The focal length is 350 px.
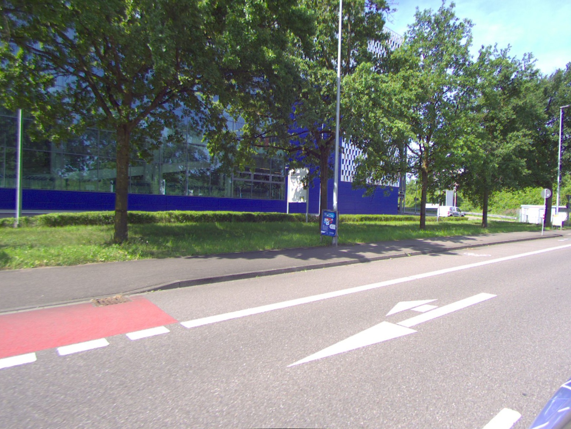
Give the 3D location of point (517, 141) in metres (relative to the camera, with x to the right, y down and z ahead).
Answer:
(17.58, -5.30, 26.65)

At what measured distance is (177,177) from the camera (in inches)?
2118

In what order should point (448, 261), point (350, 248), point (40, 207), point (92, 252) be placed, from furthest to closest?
point (40, 207) > point (350, 248) > point (448, 261) > point (92, 252)

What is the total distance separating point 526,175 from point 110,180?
147 ft

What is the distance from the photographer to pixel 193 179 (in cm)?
5461

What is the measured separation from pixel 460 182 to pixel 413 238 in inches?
819

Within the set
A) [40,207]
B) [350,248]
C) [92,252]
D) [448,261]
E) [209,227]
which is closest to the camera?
[92,252]

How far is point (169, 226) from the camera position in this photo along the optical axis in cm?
1819

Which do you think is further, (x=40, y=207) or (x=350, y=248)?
(x=40, y=207)

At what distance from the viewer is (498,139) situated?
28351 millimetres

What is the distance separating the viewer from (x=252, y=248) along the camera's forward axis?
36.5 ft

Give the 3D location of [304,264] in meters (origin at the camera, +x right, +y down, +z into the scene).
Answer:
(0.49, 1.22, 9.10)

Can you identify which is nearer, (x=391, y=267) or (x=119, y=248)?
(x=391, y=267)

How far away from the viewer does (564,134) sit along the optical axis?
35.1m

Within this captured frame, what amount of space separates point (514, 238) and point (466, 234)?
2.27 metres

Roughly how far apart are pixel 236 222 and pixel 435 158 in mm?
14531

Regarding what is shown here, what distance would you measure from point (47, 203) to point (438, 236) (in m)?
28.7

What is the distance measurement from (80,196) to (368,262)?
1093 inches

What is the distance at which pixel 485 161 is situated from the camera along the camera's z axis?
21.4 meters

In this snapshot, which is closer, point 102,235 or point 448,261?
point 448,261

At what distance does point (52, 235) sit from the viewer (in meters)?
13.9

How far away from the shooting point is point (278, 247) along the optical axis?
11649mm

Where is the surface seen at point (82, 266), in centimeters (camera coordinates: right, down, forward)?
(-446, 110, 787)
